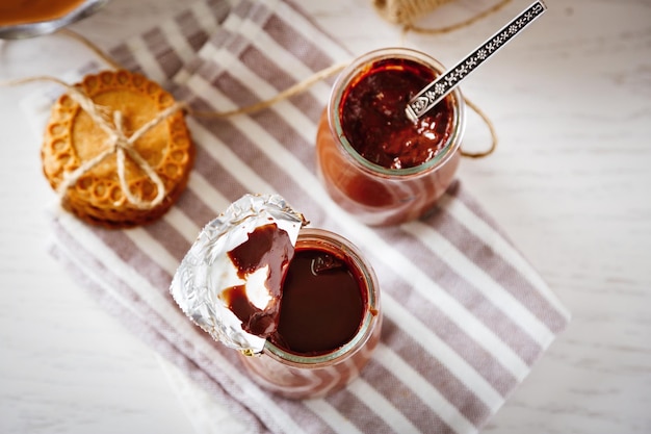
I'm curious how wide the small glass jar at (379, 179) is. Approximately 7.4 centimeters.
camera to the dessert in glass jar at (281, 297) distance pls Approximately 45.3 centimeters.
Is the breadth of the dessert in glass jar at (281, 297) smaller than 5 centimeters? Nope.
